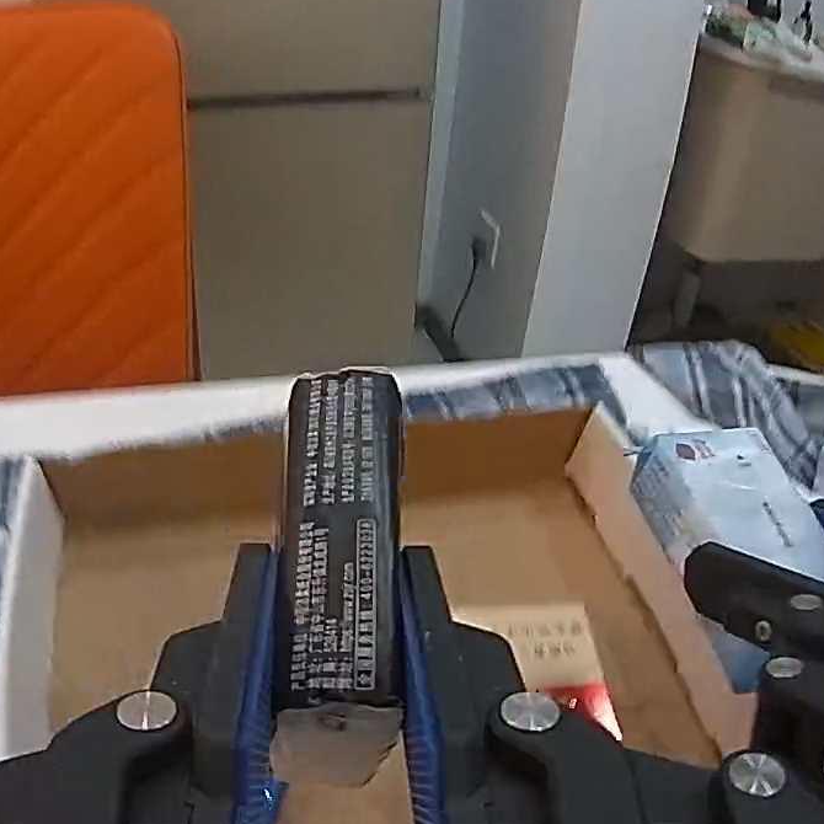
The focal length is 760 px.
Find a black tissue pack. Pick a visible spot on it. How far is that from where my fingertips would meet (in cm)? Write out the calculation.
Where the fingertips would meet: pixel (323, 569), depth ≈ 13.1 cm
Black tissue pack: pixel (338, 524), depth ≈ 11.3 cm
Forward = object depth - fingertip depth = 11.3 - 13.1 = -1.8 cm
Right of the fingertips ≈ 0.2 cm
Down from the fingertips ≈ -1.2 cm
Distance = sqrt(forward^2 + right^2 + down^2) = sqrt((-1.8)^2 + 0.2^2 + (-1.2)^2) = 2.2 cm
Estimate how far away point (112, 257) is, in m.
0.499
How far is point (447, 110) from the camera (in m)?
1.502
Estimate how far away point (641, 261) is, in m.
1.278
